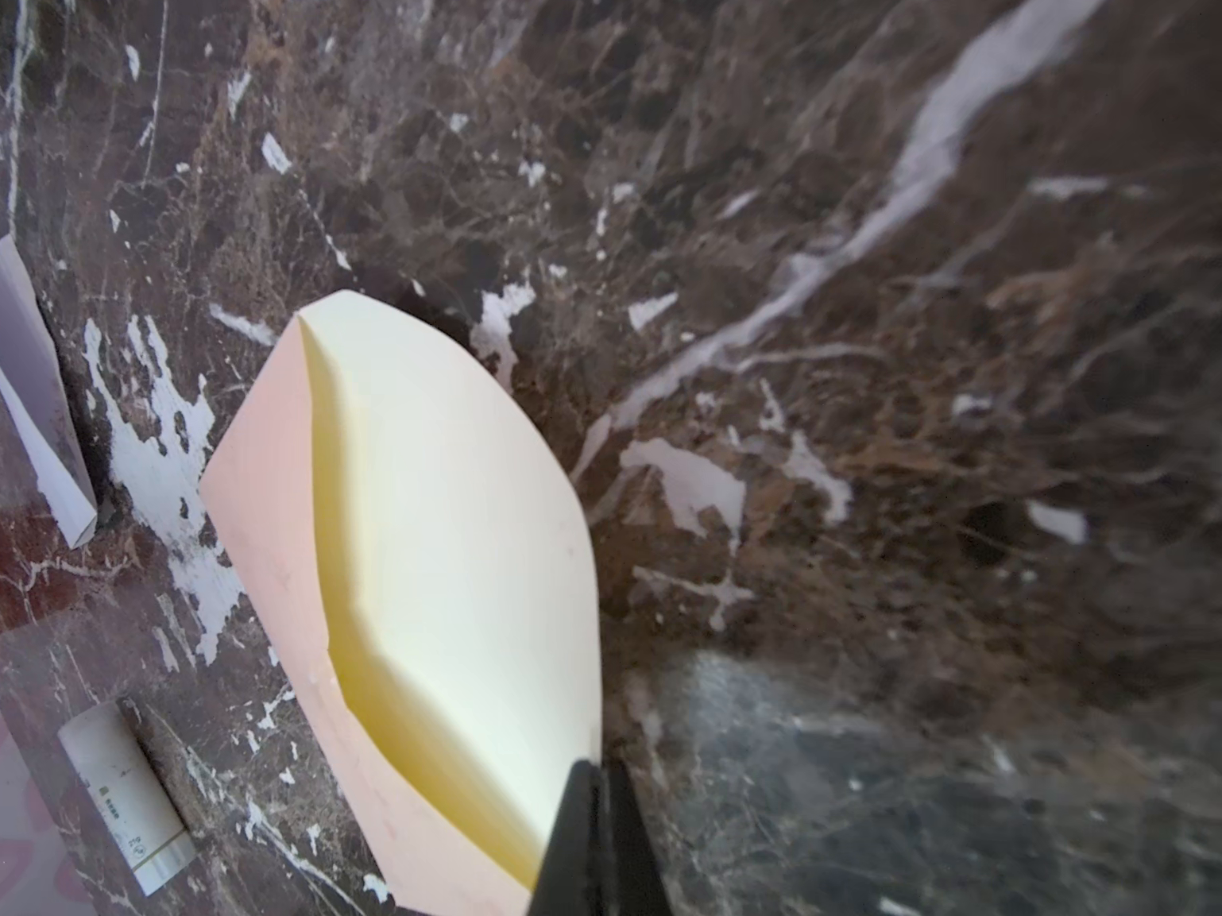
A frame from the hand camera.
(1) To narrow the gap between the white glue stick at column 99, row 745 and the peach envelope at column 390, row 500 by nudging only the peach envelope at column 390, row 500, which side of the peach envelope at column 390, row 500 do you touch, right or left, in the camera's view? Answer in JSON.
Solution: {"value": "right"}
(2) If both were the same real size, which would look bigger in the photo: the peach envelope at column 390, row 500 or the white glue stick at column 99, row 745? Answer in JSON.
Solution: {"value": "the peach envelope"}
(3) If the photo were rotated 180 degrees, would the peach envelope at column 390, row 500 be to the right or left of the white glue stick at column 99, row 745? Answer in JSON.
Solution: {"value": "left"}
